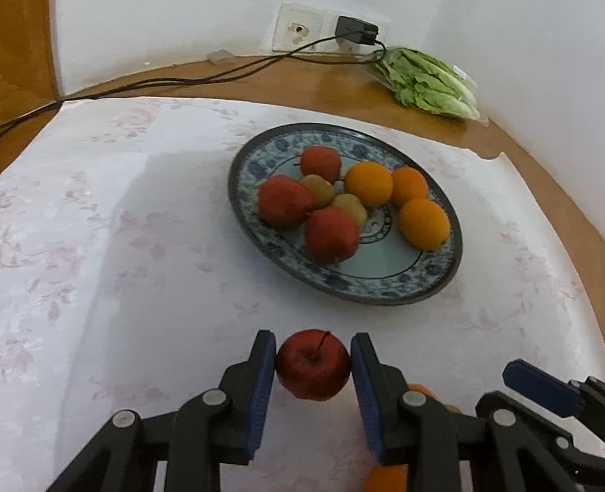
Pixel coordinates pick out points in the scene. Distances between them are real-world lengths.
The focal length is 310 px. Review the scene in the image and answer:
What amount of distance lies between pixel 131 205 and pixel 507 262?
1.025 ft

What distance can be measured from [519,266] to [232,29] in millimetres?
481

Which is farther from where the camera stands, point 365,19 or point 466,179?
point 365,19

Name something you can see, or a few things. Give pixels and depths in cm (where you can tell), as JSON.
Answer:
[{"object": "blue-patterned plate", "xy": [372, 293], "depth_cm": 16.7}, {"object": "black cable", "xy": [174, 82]}, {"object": "red apple", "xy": [313, 365], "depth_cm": 10.7}]

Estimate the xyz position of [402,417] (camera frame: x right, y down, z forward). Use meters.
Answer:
(0.027, 0.047, 0.071)

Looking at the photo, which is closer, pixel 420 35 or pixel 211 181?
pixel 211 181

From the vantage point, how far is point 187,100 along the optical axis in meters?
0.289

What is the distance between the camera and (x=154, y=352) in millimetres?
131

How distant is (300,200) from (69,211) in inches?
6.37

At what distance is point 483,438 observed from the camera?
0.059 m

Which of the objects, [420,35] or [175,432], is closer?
[175,432]

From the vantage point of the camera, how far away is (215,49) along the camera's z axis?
0.373 m

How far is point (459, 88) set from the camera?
409mm

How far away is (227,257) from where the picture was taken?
0.175 metres

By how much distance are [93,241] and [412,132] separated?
0.369 meters

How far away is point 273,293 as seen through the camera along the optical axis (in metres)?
0.168

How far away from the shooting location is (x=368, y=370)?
9.1 centimetres

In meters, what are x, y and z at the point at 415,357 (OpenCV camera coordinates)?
(0.067, 0.066, 0.162)
